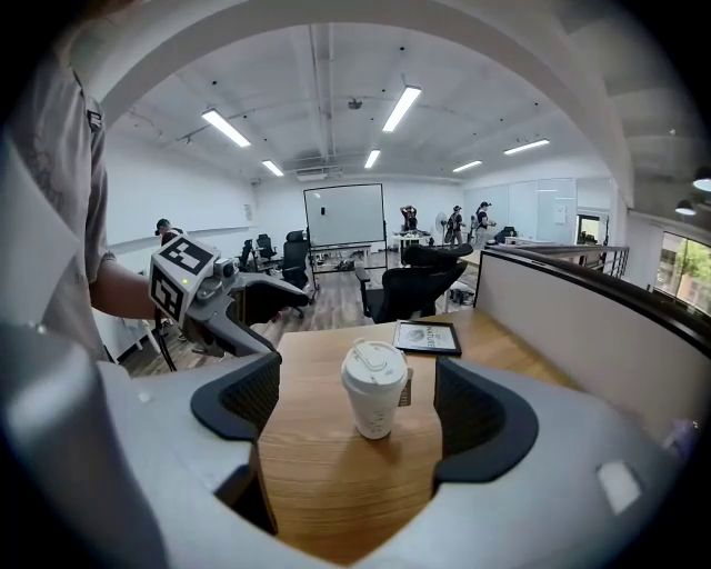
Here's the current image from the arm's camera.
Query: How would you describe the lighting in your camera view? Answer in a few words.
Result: Bright indoor lighting, with dark fisheye corners
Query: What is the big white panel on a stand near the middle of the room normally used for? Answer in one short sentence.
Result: It is normally used for writing or drawing on with markers.
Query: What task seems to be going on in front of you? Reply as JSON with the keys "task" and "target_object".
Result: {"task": "reaching to grasp an object on the table", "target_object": "white lidded cup"}
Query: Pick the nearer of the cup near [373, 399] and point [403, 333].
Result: cup near [373, 399]
